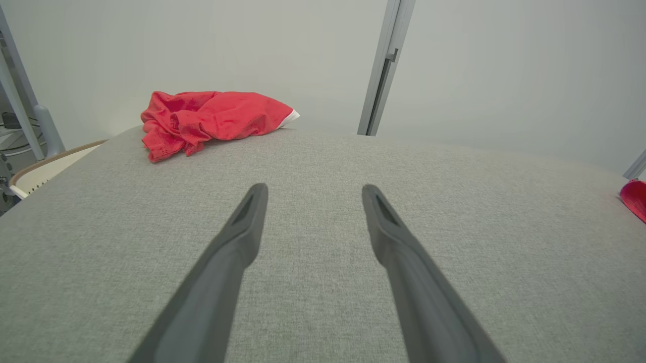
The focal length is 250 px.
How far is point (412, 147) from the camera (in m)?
0.46
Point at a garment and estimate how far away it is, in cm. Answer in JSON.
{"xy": [189, 117], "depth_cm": 34.0}
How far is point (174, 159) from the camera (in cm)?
33.3
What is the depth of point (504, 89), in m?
0.72
